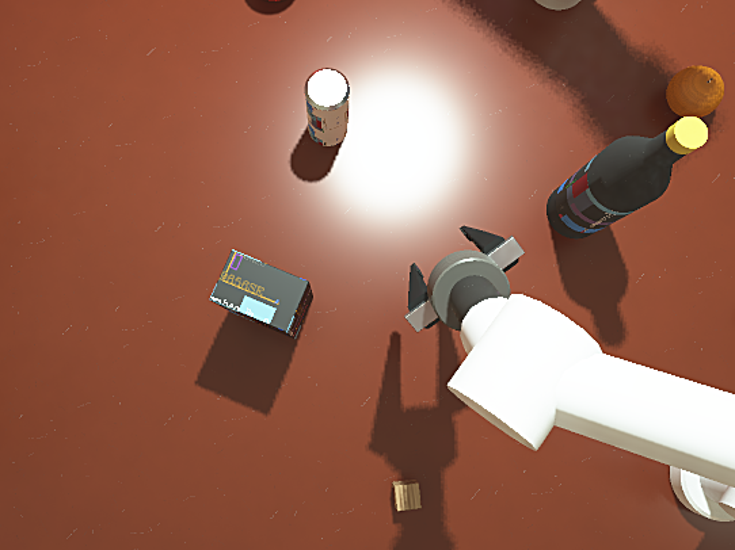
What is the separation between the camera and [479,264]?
0.616 metres

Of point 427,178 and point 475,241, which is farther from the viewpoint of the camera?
point 427,178

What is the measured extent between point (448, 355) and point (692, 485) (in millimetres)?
324

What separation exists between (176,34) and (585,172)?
574mm

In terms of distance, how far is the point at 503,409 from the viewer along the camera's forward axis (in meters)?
0.448

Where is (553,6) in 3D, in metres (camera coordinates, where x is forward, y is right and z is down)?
(0.942, 0.258, -0.373)

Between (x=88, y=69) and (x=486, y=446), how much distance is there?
2.388 feet

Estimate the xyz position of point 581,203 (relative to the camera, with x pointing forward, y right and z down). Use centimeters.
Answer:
(79.8, 24.8, -8.3)

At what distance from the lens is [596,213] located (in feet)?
2.584

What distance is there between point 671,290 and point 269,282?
1.753 feet

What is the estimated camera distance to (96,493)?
83.5 cm

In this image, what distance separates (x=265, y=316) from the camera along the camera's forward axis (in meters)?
0.719

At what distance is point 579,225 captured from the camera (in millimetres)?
846

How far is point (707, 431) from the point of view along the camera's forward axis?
0.434m

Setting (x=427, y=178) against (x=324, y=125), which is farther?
(x=427, y=178)

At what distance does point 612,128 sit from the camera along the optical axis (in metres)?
0.934

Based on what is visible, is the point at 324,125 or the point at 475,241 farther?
the point at 324,125
